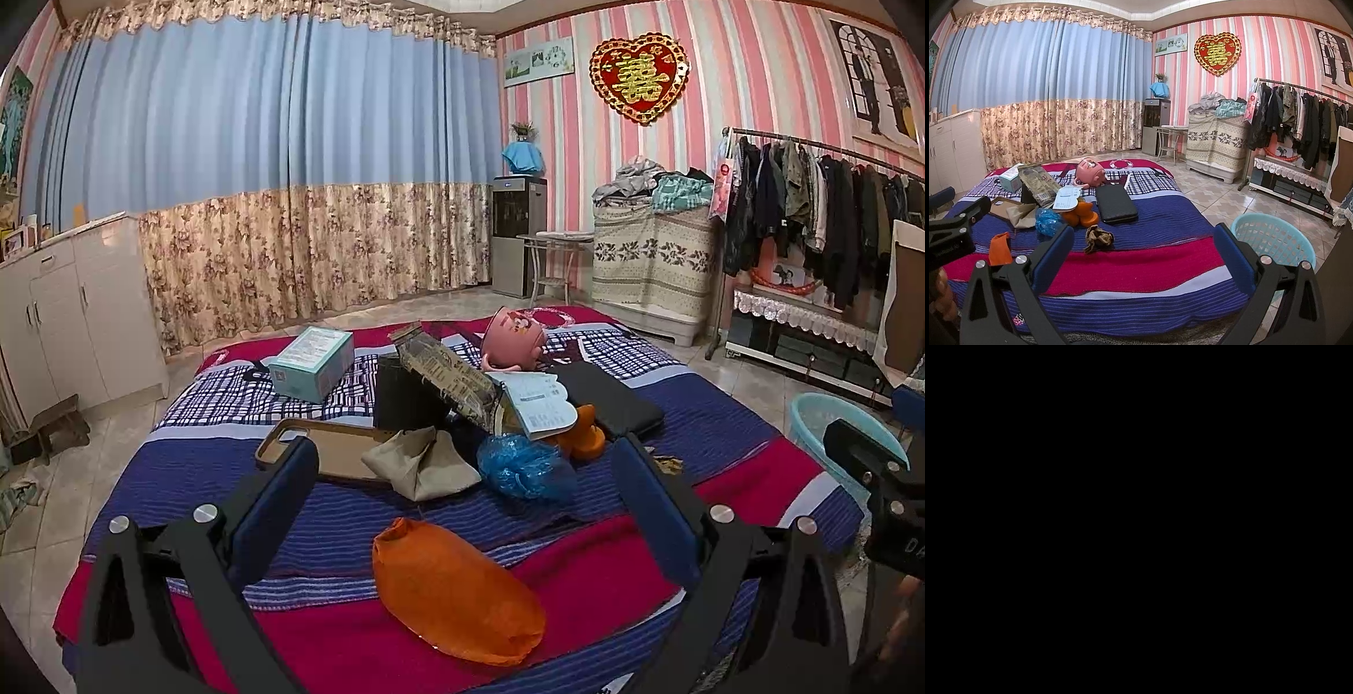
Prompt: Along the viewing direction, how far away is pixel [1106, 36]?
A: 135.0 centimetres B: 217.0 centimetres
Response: B

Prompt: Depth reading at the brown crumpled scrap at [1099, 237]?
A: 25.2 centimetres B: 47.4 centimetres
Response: A

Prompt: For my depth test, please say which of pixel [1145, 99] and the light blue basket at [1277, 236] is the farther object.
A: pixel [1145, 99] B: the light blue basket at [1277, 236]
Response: A

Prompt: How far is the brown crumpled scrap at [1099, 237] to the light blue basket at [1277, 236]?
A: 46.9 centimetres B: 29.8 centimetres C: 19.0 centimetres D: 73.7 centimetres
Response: A

